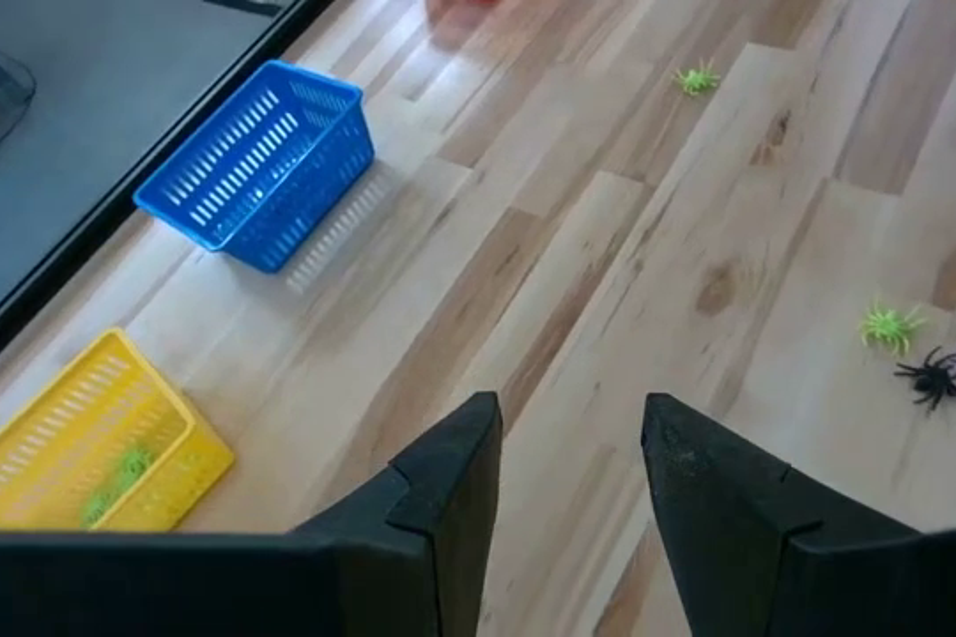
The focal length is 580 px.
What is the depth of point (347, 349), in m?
0.37
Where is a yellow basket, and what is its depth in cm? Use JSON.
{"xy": [107, 409], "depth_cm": 36.6}
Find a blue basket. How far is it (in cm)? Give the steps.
Position in the image: (252, 179)
Opposite edges: (199, 241), (336, 81)
Size in the image = sqrt((336 - 199)^2 + (241 - 81)^2) = 211 px
True size ≈ 16.6 cm
Distance = focal length * true size / size in the image = 580 * 16.6 / 211 = 45.6 cm
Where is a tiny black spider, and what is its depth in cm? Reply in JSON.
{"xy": [933, 377], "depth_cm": 27.9}
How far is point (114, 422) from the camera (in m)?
0.37
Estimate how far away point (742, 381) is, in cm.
30.2
